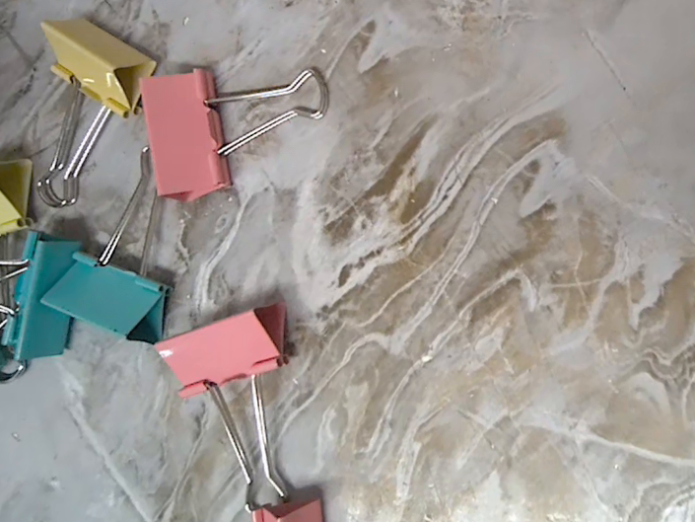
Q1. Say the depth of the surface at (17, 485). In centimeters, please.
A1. 38.8 cm from the camera.

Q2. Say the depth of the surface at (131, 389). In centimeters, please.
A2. 35.3 cm from the camera.

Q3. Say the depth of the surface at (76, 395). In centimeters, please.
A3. 37.0 cm from the camera.

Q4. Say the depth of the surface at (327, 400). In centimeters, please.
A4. 29.7 cm from the camera.

